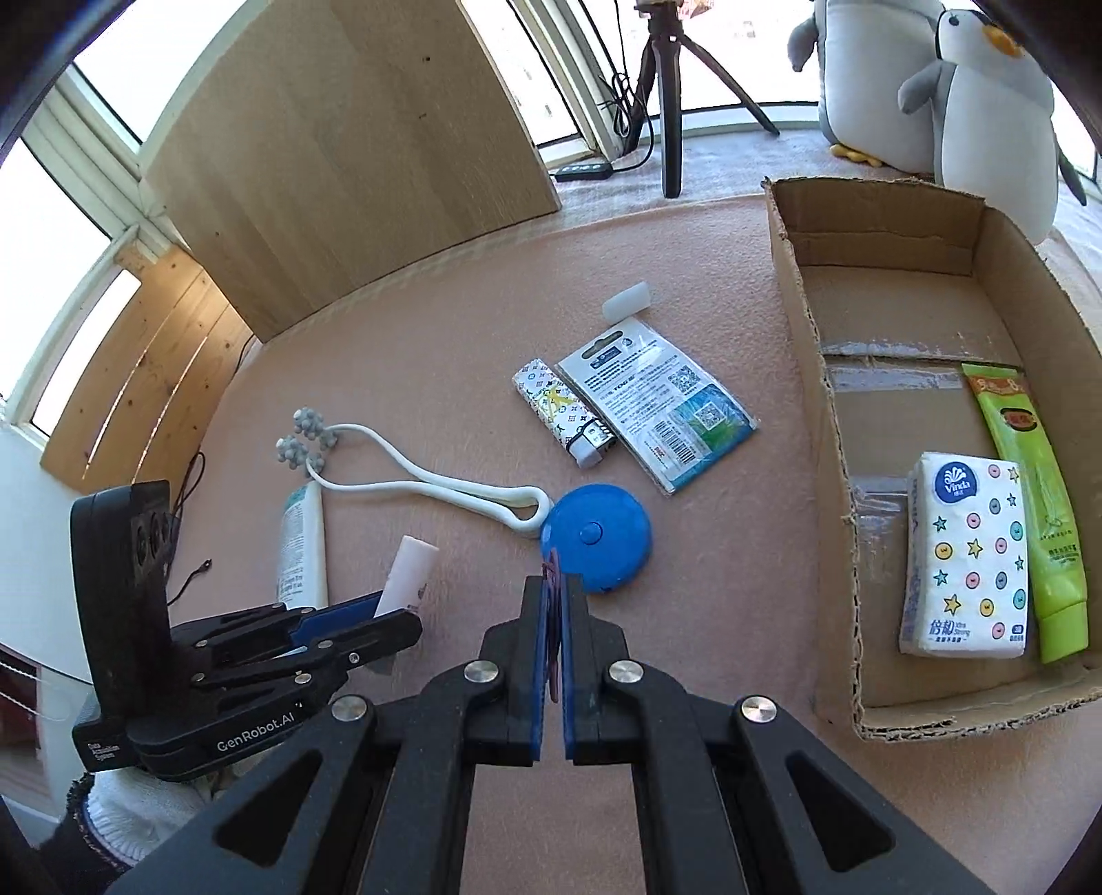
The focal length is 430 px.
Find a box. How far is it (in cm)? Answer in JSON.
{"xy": [881, 312], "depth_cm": 17.3}
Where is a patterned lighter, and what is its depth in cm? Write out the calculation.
Pixel: (579, 430)
Opposite edges: (546, 426), (579, 398)
Size in the image = √((579 - 546)² + (426 - 398)²) = 43 px
Actual size ≈ 2.3 cm
Distance from the camera = focal length × actual size / size in the image = 430 × 2.3 / 43 = 23.0 cm
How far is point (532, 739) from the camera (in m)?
0.066
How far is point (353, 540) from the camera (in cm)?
26.4
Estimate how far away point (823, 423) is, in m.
0.126
